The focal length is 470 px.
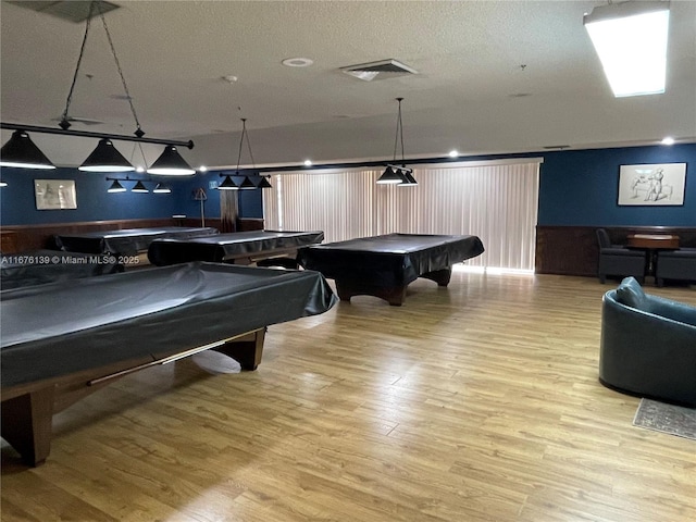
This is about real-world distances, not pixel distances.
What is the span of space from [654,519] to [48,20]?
409 centimetres

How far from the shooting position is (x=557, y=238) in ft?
27.7

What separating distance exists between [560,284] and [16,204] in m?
10.3

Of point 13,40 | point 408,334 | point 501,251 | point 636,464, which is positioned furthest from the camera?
point 501,251

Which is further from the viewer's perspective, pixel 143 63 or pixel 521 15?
pixel 143 63

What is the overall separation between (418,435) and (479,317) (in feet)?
9.64

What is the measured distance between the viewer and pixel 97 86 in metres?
4.54

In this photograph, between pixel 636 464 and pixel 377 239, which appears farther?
pixel 377 239

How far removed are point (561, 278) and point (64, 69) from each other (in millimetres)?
7517

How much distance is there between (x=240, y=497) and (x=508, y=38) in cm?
320

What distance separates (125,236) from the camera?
8242mm

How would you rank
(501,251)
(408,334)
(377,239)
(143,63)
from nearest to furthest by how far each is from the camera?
(143,63) < (408,334) < (377,239) < (501,251)

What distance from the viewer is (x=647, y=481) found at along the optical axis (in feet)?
7.48

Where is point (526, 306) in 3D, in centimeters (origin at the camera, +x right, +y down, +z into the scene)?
(227, 57, 602)

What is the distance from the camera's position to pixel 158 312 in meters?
2.54

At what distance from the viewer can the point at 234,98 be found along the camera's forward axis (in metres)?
5.11

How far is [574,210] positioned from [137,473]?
7.99 metres

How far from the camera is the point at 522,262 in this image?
8.81 m

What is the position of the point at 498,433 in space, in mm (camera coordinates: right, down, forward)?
(882, 1010, 2775)

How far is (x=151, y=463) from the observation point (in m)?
2.48

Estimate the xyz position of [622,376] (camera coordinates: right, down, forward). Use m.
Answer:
(1.91, 0.81, 3.30)

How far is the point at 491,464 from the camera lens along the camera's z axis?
245cm

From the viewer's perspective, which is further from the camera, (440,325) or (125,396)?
(440,325)
